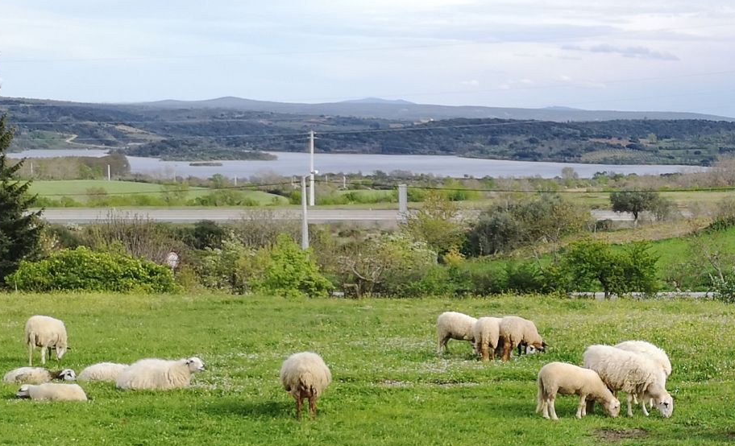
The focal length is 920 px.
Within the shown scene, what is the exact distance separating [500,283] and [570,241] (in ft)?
34.8

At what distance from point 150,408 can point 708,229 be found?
50670 mm

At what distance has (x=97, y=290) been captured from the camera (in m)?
40.6

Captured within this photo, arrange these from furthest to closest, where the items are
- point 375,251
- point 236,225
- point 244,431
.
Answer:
point 236,225
point 375,251
point 244,431

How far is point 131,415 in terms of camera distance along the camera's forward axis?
53.1 ft

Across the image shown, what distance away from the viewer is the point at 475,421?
49.6ft

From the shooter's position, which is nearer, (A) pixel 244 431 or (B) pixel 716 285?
(A) pixel 244 431

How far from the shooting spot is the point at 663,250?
55.1m

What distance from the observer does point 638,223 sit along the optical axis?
230ft

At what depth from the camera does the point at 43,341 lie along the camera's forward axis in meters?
22.1

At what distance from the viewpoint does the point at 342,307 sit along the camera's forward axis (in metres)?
36.0

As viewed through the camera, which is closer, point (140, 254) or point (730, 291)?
point (730, 291)

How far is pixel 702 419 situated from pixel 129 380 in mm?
10920

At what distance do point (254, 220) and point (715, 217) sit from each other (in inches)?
1272

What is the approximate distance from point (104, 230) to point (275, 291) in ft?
70.5

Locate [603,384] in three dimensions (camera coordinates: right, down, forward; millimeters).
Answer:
(4061, 2785, 15670)

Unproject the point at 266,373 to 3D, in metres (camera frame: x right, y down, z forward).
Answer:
(-2.24, 3.36, 20.55)

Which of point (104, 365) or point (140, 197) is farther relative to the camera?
point (140, 197)

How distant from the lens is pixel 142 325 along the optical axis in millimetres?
29871

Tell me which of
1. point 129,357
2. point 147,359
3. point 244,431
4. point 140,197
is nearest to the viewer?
point 244,431

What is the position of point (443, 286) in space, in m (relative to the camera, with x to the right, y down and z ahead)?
(3.85, 3.19, 46.15)

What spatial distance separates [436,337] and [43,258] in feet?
87.8

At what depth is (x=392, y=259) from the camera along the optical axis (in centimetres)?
5221
